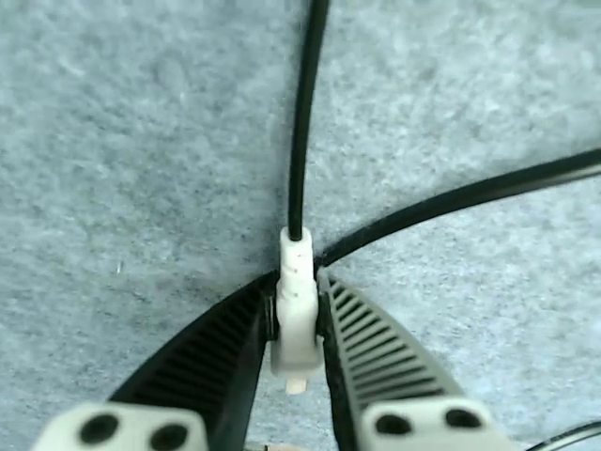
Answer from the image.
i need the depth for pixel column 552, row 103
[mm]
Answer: 85 mm
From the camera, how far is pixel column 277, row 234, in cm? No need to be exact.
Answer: 11 cm
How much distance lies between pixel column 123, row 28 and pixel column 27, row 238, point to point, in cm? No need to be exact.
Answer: 7 cm
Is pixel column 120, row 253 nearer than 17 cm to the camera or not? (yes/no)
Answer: Yes
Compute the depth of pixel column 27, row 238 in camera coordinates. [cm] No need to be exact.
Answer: 11 cm
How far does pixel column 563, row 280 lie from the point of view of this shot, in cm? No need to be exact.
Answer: 12 cm
